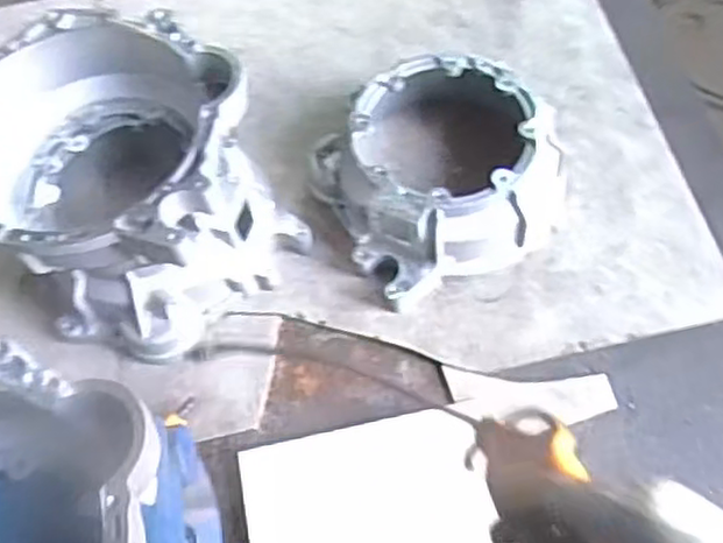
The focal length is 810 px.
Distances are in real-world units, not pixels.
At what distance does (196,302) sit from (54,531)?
0.376 m

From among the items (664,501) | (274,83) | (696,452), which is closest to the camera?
(664,501)

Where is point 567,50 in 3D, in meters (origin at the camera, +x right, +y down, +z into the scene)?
(0.308, -0.329, 1.190)

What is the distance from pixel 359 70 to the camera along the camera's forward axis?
1230 millimetres

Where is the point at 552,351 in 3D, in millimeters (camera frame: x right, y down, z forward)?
(236, 98, 993)

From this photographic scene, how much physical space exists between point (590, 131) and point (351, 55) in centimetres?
38.2

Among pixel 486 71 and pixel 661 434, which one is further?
pixel 486 71

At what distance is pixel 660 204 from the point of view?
107.0cm

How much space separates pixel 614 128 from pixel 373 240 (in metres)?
0.387

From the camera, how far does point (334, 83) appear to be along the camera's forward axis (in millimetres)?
1217

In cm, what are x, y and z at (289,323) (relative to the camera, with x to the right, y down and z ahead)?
(-9.2, 6.6, 105.4)

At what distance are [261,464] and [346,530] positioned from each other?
12.2 cm

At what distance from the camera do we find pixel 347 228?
3.524 feet

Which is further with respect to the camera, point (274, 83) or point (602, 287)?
point (274, 83)

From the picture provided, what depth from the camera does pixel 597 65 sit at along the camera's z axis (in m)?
1.164

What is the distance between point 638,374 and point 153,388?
1.960ft

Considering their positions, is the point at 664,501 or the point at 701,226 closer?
the point at 664,501

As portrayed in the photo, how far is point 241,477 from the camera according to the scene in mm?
939

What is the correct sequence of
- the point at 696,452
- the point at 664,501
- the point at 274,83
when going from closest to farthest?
the point at 664,501 → the point at 696,452 → the point at 274,83

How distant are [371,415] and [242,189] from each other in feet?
1.101

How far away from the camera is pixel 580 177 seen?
110.1cm

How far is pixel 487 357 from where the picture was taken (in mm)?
1004

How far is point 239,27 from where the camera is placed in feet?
4.239
